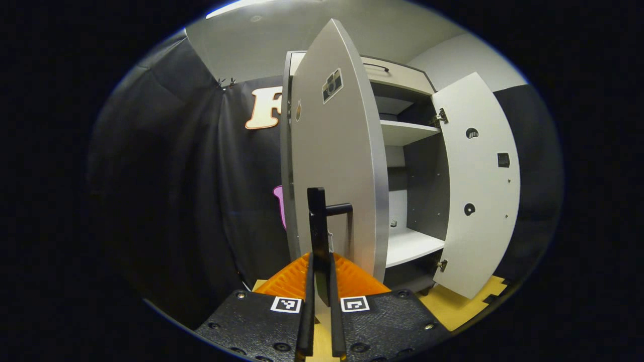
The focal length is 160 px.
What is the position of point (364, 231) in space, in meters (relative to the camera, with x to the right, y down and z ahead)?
(0.039, 0.050, 0.139)

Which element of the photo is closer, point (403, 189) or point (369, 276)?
point (369, 276)

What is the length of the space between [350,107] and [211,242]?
80.3 centimetres

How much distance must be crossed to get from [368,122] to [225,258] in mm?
898

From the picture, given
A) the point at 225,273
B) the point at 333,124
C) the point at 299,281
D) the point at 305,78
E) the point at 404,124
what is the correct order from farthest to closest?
the point at 225,273 > the point at 404,124 > the point at 305,78 > the point at 333,124 > the point at 299,281

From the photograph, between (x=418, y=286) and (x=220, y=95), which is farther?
(x=220, y=95)

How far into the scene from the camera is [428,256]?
1.610ft

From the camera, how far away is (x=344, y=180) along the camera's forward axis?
16.6cm

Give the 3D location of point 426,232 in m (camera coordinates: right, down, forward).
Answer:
(0.416, 0.224, 0.518)

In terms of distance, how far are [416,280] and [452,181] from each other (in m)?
0.481

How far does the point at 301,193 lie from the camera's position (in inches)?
11.42

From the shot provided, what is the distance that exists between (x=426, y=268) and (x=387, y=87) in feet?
2.664

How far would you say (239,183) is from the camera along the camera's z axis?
2.299 feet

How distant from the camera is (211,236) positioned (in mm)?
583

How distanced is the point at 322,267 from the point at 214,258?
755mm

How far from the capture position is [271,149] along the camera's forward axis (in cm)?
72.0

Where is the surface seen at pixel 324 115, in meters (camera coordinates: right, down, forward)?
(0.002, -0.103, 0.198)

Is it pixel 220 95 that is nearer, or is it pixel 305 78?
pixel 305 78

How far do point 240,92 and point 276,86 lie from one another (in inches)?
8.39

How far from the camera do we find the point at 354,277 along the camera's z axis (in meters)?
0.093

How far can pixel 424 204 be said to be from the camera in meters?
0.544

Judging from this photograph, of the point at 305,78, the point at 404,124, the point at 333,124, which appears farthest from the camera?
the point at 404,124

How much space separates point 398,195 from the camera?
663mm
